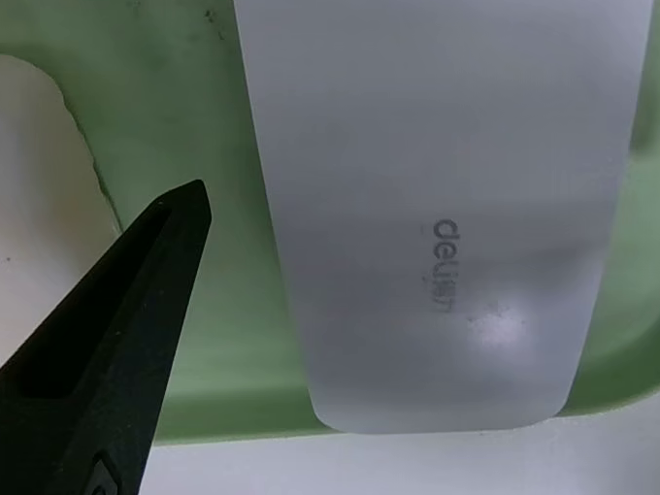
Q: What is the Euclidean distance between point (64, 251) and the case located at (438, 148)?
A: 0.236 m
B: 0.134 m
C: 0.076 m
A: C
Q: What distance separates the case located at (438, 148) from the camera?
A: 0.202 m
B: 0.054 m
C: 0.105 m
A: C
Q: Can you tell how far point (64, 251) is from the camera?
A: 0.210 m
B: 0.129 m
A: B
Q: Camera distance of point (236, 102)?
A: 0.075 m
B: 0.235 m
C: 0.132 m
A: C
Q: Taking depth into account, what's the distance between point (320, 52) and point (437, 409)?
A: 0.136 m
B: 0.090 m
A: B
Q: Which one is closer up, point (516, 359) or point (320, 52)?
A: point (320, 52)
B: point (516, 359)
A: A
